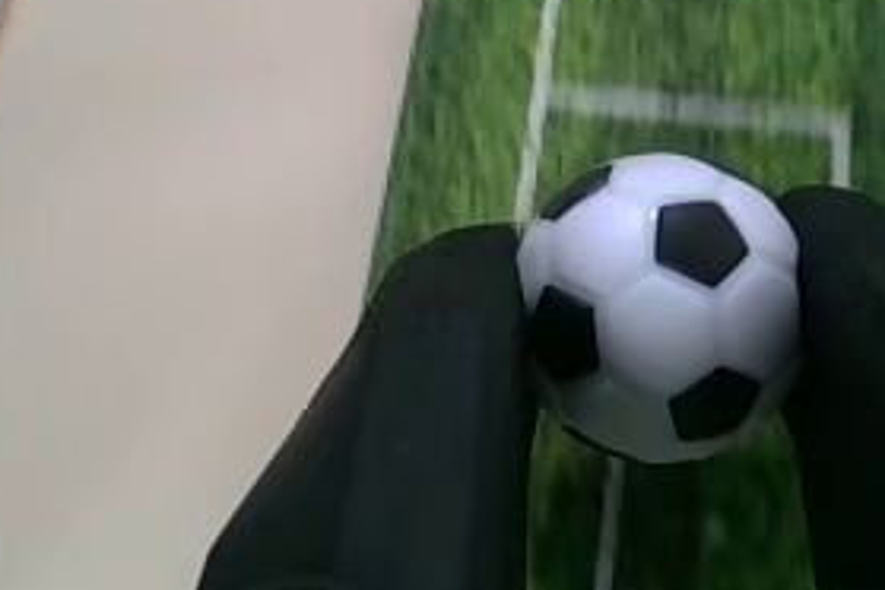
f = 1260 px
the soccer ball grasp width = 2 centimetres
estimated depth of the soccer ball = 8 centimetres
